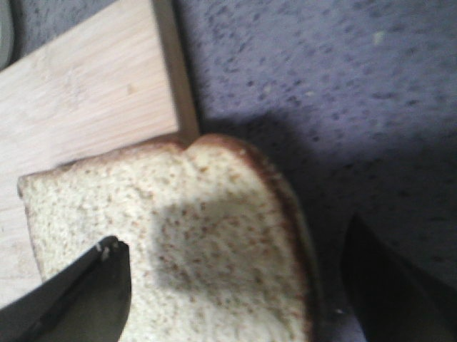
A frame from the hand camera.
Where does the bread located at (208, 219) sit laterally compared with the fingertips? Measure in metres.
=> left 0.010 m
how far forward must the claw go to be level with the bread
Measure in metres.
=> ~0.016 m
